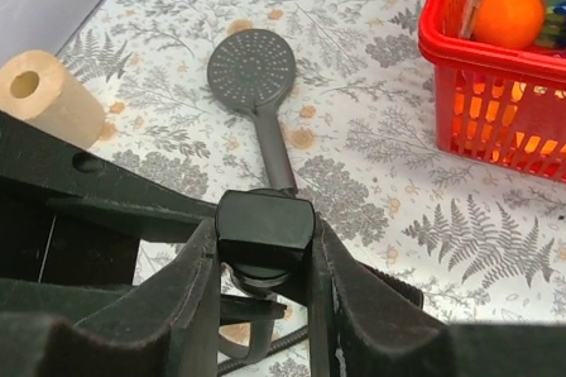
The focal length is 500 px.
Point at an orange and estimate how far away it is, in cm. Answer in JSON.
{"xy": [508, 20], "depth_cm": 53.2}
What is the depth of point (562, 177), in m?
0.534
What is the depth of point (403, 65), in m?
0.649
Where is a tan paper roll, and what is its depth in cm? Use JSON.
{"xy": [34, 87], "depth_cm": 63.9}
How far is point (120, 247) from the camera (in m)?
0.210
